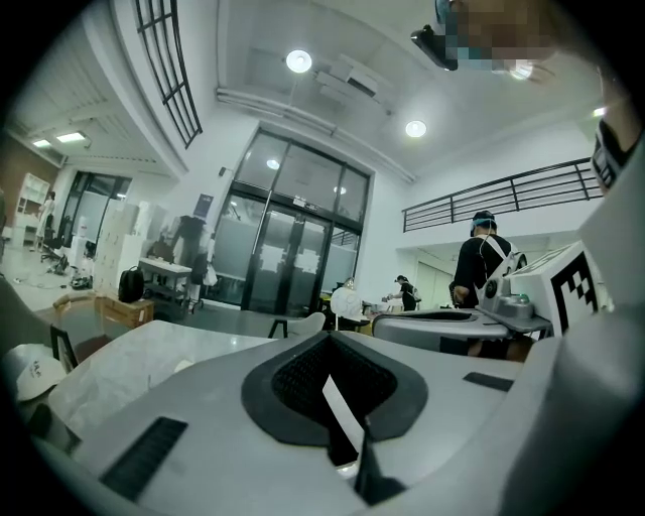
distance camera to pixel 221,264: 2.843 metres.
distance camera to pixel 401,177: 4.370 metres.
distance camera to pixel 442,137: 2.772 metres.
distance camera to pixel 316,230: 3.722 metres.
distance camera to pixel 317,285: 3.640 metres.
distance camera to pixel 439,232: 3.171 metres.
